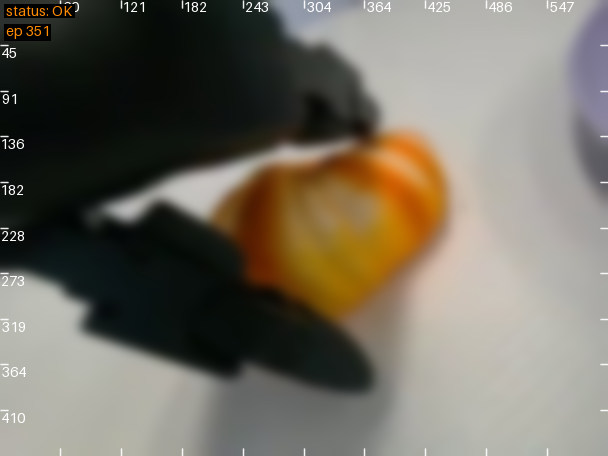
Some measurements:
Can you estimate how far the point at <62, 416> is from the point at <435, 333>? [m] About 0.216 metres
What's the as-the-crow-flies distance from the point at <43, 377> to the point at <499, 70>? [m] About 0.355 metres
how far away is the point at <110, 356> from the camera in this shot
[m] About 0.230 metres
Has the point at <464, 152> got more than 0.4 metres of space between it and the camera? No
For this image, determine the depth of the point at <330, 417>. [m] About 0.138 metres
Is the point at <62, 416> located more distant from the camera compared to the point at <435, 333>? Yes
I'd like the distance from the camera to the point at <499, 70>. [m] About 0.226 metres
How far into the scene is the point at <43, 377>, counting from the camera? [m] About 0.248 metres
